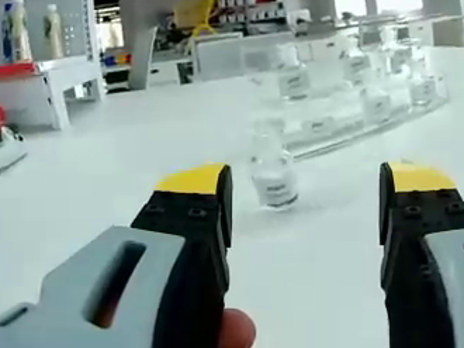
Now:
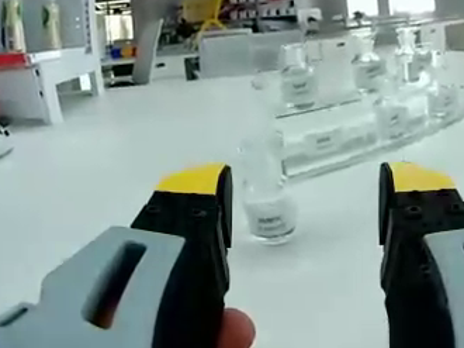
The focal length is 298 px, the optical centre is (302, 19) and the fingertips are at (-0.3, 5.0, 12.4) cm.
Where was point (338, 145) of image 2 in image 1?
[330, 131]
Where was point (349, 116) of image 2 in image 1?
[339, 106]
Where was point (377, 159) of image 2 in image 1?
[366, 145]
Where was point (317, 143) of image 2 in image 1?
[312, 127]
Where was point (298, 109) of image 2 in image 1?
[294, 100]
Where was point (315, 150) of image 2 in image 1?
[311, 134]
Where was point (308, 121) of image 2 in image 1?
[303, 111]
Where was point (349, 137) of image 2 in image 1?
[340, 124]
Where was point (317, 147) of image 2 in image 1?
[312, 131]
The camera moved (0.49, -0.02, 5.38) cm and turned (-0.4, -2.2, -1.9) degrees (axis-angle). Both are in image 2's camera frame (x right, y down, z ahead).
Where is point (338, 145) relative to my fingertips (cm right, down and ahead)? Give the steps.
In image 1: (330, 131)
Lens distortion: too large to triangulate
Depth by eye ≈ 34.2 cm
Right of the camera ≈ 4.3 cm
Down from the camera ≈ 15.5 cm
From the fingertips = (right, down, depth) - fingertips = (4.3, 15.5, 34.2) - (-0.3, 5.0, 12.4) = (4.6, 10.5, 21.8) cm
Is that point where the fingertips would close? no
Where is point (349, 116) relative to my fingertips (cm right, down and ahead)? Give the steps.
In image 1: (339, 106)
Lens distortion: too large to triangulate
Depth by eye ≈ 36.9 cm
Right of the camera ≈ 6.0 cm
Down from the camera ≈ 12.5 cm
From the fingertips = (right, down, depth) - fingertips = (6.0, 12.5, 36.9) - (-0.3, 5.0, 12.4) = (6.3, 7.5, 24.5) cm
Is that point where the fingertips would close? no
